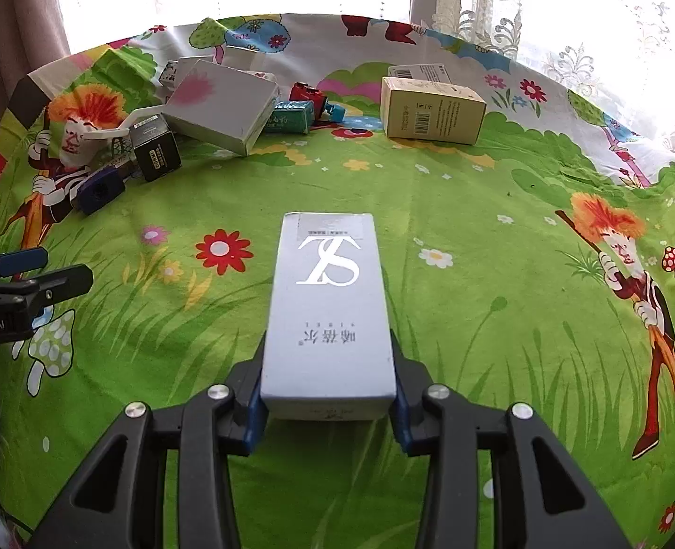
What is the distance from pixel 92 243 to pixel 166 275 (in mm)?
98

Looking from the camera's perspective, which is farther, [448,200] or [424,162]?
[424,162]

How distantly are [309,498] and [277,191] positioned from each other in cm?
18.7

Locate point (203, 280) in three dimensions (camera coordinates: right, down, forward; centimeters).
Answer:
(-7.5, 0.4, 15.1)

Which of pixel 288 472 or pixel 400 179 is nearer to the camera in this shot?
pixel 288 472

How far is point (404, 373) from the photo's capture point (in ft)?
0.291

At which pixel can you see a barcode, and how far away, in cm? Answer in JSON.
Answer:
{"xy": [422, 124], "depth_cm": 24.0}

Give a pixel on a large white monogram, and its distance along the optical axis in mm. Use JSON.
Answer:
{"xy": [327, 262], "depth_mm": 110}

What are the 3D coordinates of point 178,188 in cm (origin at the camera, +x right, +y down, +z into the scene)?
(-13.1, -7.0, 20.6)

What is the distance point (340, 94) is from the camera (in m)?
0.309

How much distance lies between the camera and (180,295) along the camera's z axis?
14.4cm

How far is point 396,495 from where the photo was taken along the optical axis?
8.9 centimetres

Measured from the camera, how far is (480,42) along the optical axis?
275 millimetres

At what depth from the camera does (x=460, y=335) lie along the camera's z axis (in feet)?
0.433

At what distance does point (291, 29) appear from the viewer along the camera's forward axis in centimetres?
29.6

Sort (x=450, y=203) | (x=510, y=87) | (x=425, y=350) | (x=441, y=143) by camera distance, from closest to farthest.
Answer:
1. (x=425, y=350)
2. (x=450, y=203)
3. (x=441, y=143)
4. (x=510, y=87)

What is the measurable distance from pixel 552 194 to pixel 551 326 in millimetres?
155

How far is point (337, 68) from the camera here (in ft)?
1.008
